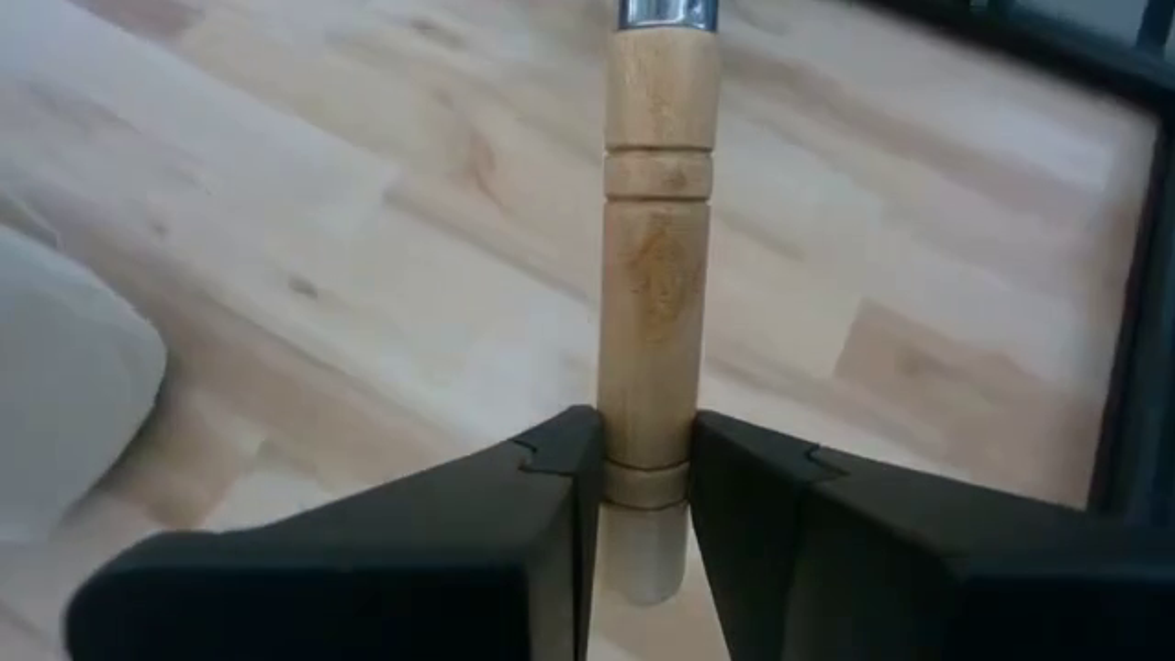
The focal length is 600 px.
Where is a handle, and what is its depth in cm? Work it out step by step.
Pixel: (654, 219)
Edges: (601, 298), (704, 303)
Apparent size = √((704 − 601)² + (303 − 298)²) = 103 px
True size ≈ 1.6 cm
Distance = focal length × true size / apparent size = 600 × 1.6 / 103 = 9.3 cm
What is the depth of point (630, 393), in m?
0.095
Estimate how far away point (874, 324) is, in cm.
26.1
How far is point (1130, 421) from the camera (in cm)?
23.8
